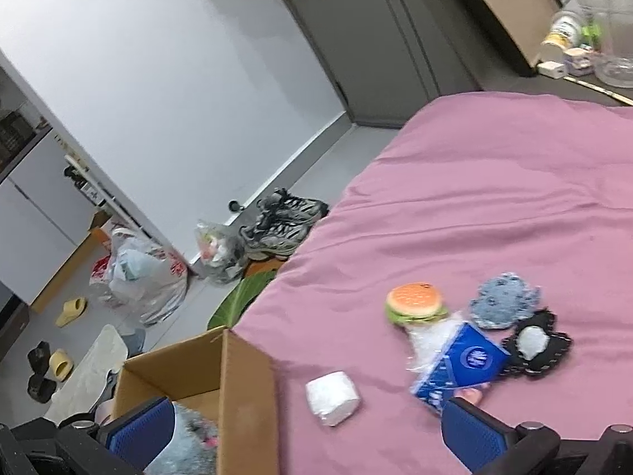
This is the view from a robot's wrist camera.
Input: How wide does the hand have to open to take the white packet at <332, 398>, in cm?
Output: About 4.6 centimetres across.
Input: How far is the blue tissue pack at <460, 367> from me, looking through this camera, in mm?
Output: The depth is 296 millimetres.
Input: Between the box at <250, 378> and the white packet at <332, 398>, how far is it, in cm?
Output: ~7.7 centimetres
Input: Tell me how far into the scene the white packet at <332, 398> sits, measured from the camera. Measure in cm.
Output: It's about 35.8 centimetres away.
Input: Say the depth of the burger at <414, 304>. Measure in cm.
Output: It's about 36.7 centimetres away.
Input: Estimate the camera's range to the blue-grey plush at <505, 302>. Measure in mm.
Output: The blue-grey plush at <505, 302> sits about 334 millimetres away.
